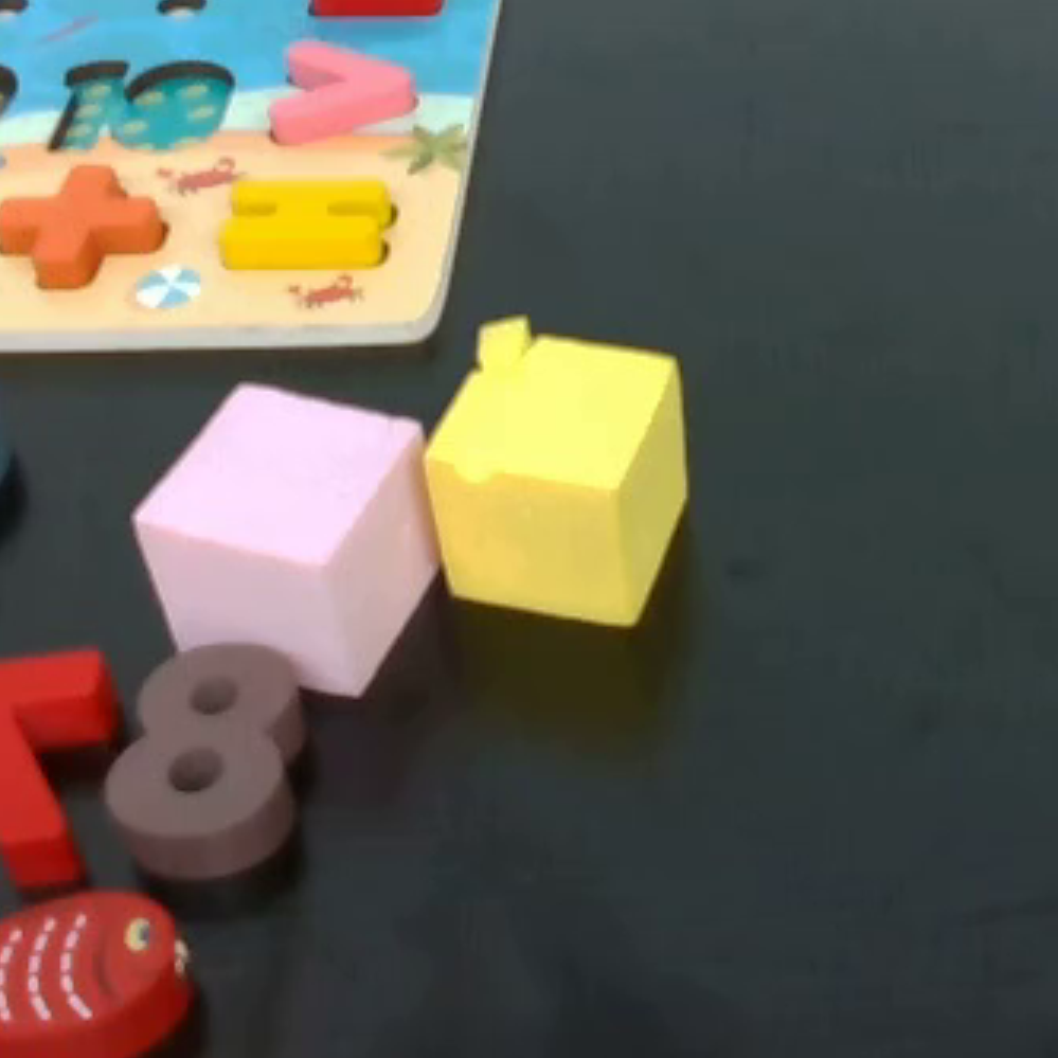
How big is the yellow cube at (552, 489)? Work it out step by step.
Physical size ≈ 5.1 cm
Endpoints: (521, 612), (590, 344)
Size in pixels = sqrt((590 - 521)^2 + (612 - 344)^2) = 277 px
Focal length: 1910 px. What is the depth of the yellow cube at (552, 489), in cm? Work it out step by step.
Distance from the camera = focal length * physical size / size in pixels = 1910 * 5.1 / 277 = 35.2 cm
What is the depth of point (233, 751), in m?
0.318
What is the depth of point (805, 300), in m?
0.425
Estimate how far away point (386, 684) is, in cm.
34.4
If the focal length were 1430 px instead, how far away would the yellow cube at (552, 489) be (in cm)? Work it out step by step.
Distance from the camera = focal length * physical size / size in pixels = 1430 * 5.1 / 277 = 26.3 cm
